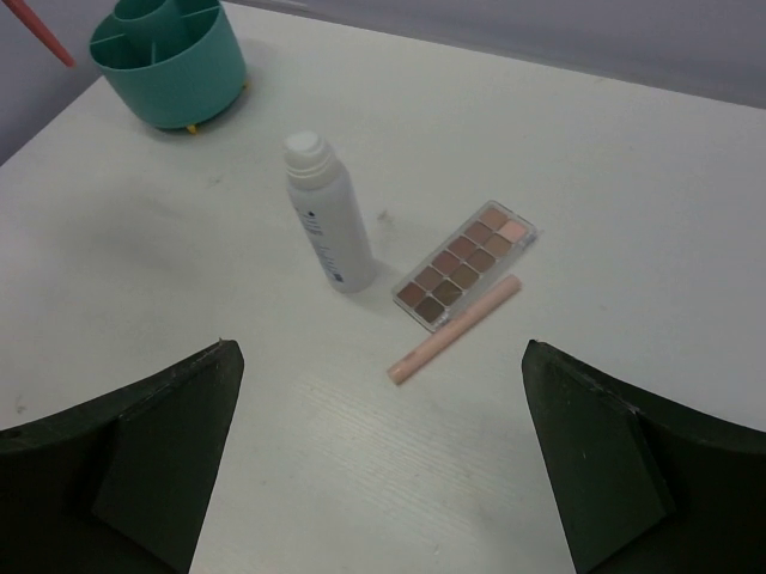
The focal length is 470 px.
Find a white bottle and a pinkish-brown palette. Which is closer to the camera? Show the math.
White bottle: pixel (320, 188), depth ≈ 29.8 cm
Pinkish-brown palette: pixel (474, 256), depth ≈ 40.2 cm
Comparison: 29.8 < 40.2
Closer: white bottle
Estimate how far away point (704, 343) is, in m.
0.340
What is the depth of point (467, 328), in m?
0.370
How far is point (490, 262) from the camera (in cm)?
39.7
